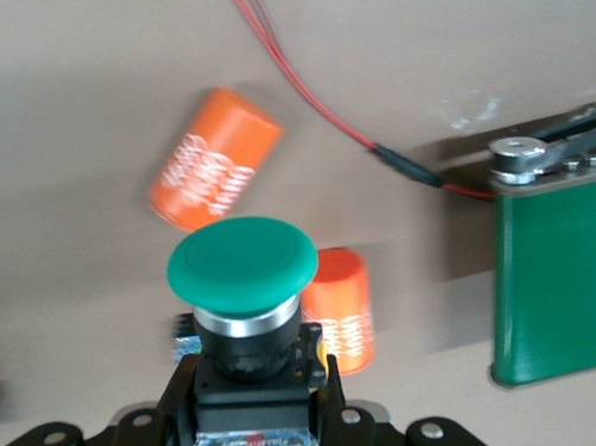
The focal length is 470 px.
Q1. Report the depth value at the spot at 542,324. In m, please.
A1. About 0.313 meters

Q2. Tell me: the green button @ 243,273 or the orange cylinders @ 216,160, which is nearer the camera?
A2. The green button

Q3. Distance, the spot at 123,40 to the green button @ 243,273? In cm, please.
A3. About 20.5 centimeters

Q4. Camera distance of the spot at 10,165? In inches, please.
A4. About 11.0 inches

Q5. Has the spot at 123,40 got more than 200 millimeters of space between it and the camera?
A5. Yes

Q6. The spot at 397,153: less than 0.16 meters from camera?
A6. No

